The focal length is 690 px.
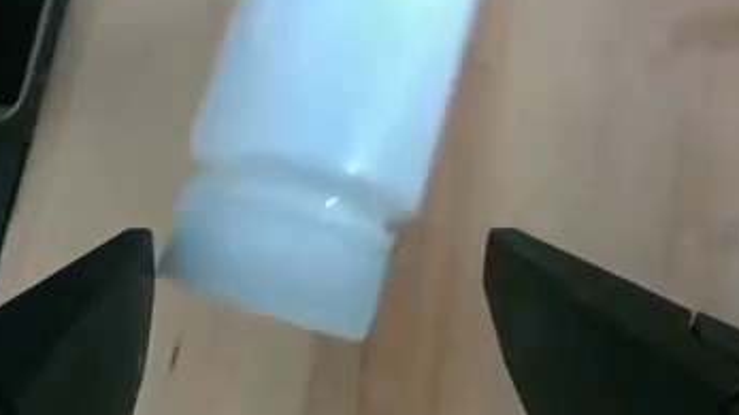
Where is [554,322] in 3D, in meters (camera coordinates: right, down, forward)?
(0.022, 0.014, 0.091)

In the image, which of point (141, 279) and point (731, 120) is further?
point (731, 120)

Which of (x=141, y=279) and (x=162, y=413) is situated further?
(x=162, y=413)

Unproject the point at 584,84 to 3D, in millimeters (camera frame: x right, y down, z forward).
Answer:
(40, -24, 137)

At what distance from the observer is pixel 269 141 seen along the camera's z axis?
0.304ft

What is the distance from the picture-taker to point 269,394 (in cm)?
13.2

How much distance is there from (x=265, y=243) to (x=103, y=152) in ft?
0.22

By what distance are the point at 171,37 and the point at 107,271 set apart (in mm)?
74

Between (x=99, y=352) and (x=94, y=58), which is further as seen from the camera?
(x=94, y=58)

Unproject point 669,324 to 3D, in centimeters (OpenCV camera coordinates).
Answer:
(3.1, 1.2, 7.8)

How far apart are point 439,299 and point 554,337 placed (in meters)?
0.04

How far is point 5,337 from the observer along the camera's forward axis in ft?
0.22

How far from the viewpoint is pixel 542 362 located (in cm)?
9.5

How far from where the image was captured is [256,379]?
13.3 centimetres

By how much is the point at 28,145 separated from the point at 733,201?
138 millimetres

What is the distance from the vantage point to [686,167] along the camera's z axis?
0.13 meters

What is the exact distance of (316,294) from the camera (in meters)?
0.09

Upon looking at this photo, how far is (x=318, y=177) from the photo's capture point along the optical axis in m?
0.09

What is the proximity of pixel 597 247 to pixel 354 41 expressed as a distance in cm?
6.4

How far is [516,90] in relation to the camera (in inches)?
5.40
